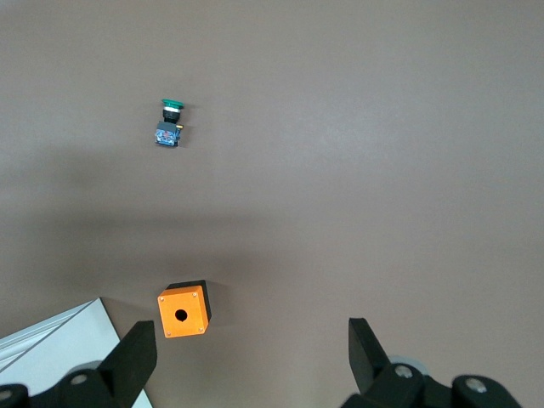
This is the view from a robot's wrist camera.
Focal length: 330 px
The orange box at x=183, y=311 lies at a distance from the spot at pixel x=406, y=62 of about 59.5 centimeters.
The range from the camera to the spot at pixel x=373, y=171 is 60.2 centimeters.
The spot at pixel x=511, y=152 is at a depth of 59.2 centimeters.
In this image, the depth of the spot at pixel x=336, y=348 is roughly 64.5 centimeters.
